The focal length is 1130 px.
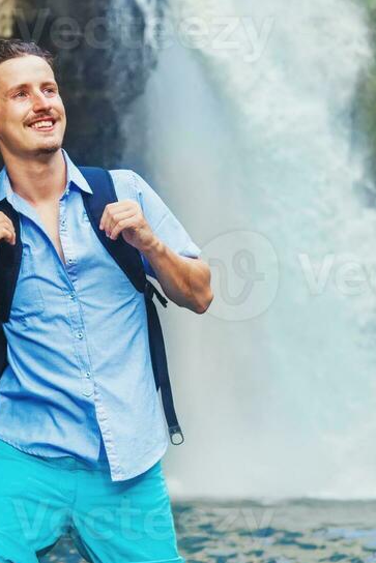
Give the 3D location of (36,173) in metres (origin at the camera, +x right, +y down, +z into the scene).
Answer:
(-0.45, -0.32, 3.33)

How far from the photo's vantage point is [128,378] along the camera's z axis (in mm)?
3261

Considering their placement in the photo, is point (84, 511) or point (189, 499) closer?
point (84, 511)

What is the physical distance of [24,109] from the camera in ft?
10.7

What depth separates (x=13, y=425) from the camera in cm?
323

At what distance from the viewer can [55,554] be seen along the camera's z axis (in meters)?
7.38

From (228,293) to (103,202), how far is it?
8984mm

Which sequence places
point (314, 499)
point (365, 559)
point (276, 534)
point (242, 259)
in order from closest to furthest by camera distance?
point (365, 559), point (276, 534), point (314, 499), point (242, 259)

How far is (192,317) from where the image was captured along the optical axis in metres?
12.1

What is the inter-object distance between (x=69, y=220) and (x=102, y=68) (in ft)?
25.4

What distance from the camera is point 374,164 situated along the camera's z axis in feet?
40.3

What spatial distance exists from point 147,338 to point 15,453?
0.53 m

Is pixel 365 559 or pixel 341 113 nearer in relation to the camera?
pixel 365 559

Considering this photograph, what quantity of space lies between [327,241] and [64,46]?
355cm

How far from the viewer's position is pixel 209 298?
329cm

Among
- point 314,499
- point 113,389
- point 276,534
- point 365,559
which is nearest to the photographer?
point 113,389

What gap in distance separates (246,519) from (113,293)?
540 cm

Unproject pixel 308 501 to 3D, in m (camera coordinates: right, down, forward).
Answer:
(1.02, 1.88, 9.66)

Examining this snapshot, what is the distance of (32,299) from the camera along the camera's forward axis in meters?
3.22

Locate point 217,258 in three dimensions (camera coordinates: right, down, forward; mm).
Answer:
(313, -252, 12228)

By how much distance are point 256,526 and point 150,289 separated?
4.90 metres

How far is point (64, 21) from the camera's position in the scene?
33.6 ft

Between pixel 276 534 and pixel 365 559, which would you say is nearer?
pixel 365 559
